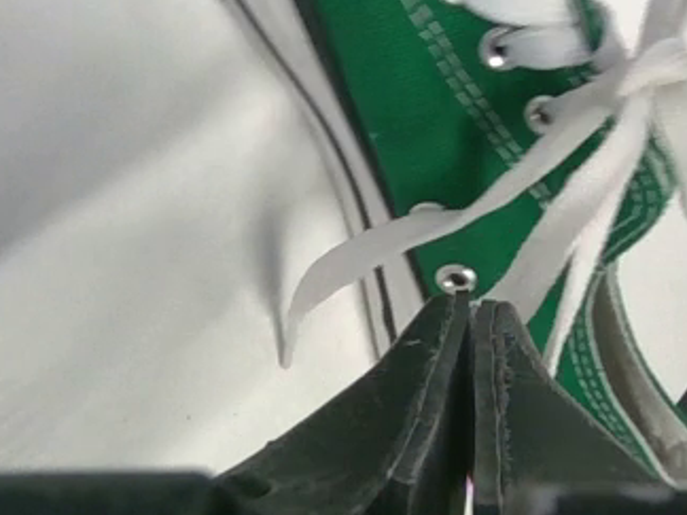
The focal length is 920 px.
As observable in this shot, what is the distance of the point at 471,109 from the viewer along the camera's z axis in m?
0.182

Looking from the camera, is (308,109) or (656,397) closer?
(308,109)

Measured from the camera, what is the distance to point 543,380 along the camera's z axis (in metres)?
0.104

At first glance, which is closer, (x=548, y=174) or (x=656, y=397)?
(x=548, y=174)

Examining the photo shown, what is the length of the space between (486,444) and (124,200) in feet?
0.383

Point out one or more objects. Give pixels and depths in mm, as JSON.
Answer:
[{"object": "knot", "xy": [664, 75], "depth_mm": 170}]

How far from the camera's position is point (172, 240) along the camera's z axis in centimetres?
19.7

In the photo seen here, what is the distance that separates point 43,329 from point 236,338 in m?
0.046

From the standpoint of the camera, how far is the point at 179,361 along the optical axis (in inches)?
8.17

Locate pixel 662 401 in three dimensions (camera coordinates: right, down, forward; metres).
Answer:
(0.084, 0.038, 0.235)

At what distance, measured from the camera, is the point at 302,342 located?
23.2cm

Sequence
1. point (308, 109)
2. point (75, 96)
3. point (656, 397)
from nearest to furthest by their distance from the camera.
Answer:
point (75, 96) → point (308, 109) → point (656, 397)

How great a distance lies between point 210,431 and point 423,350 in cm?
11.4

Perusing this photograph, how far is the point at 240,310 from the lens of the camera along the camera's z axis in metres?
0.215

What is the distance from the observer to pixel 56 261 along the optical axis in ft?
0.593

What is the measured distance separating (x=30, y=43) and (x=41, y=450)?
0.078 m

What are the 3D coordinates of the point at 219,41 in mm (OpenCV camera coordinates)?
(-24, -44, 190)

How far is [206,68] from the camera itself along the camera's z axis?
18.9 centimetres
